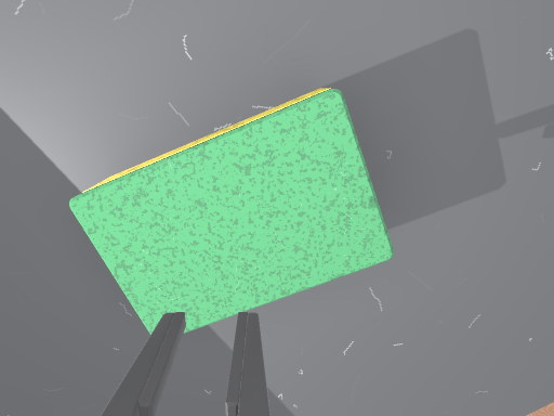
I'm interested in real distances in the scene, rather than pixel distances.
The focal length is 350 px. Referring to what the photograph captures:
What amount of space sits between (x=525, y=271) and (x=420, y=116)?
0.290 feet

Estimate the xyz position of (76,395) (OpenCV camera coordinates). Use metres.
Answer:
(-0.102, 0.095, 0.178)

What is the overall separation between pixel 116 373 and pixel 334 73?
17.1 centimetres

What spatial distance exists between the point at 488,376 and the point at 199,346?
0.15 metres

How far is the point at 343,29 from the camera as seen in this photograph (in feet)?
0.41

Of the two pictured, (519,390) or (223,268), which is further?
(519,390)

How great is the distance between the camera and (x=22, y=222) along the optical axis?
14.7 centimetres

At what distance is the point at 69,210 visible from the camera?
0.15m

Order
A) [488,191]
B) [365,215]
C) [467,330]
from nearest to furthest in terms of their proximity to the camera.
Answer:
[365,215], [488,191], [467,330]

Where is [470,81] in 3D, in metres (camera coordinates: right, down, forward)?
(0.072, -0.047, 0.132)

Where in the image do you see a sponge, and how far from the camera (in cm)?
[240, 215], 11.5 cm

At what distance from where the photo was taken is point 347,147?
0.11 m

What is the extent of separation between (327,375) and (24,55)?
0.615 ft

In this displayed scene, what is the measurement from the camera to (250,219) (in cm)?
11.6

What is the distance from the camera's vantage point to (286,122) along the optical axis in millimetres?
106

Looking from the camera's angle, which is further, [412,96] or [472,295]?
[472,295]

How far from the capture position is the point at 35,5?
4.79 inches

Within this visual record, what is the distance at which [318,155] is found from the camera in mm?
109
